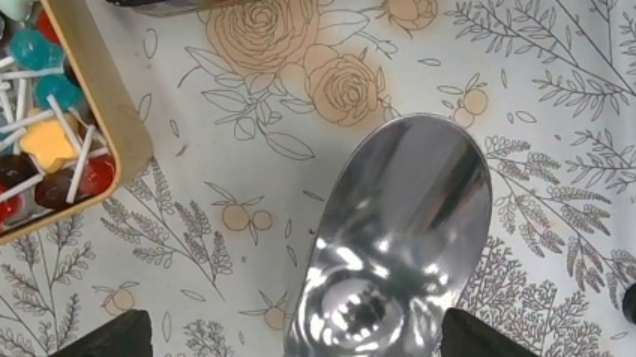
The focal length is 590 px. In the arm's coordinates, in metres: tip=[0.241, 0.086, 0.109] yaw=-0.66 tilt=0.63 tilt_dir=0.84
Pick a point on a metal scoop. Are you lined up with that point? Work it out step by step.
Metal scoop: pixel (402, 233)
Going straight down, the gripper lands at: (289, 236)
Gap right in the image ≈ 0.035 m
Gap up in the image ≈ 0.014 m
Image right, in the arm's axes = (cos(yaw), sin(yaw)) = (cos(-0.66), sin(-0.66)) = (0.790, -0.613)
Image up, in the arm's axes = (-sin(yaw), cos(yaw)) = (0.613, 0.790)
Move = gap right × image right + gap up × image up = 0.035 × (0.790, -0.613) + 0.014 × (0.613, 0.790) = (0.036, -0.010) m
New position = tip + move = (0.241, 0.086) + (0.036, -0.010) = (0.277, 0.076) m
Distance to move = √(0.036² + (-0.010)²) = 0.037 m
Lined up (within 0.02 m)? 0.037 ≥ 0.02, so no
